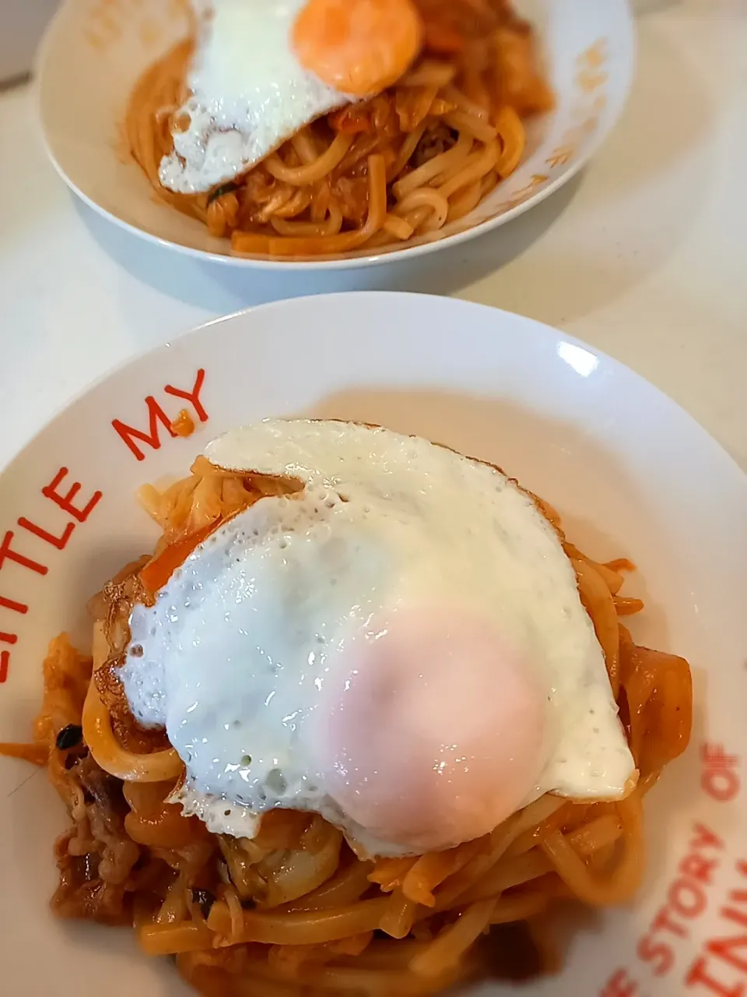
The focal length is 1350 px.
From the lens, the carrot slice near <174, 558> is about three hundred eighteen millimetres away.
